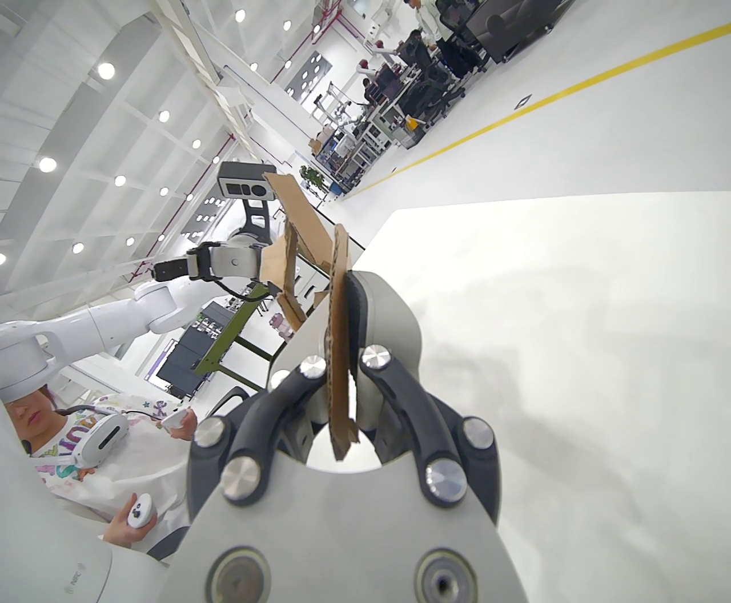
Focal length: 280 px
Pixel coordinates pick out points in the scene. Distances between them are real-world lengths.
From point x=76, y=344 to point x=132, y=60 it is 4.85 m.
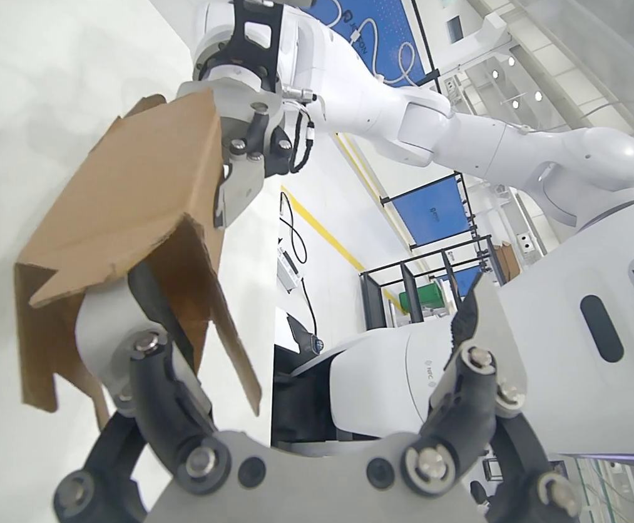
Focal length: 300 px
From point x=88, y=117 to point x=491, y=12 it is 5.70 m.
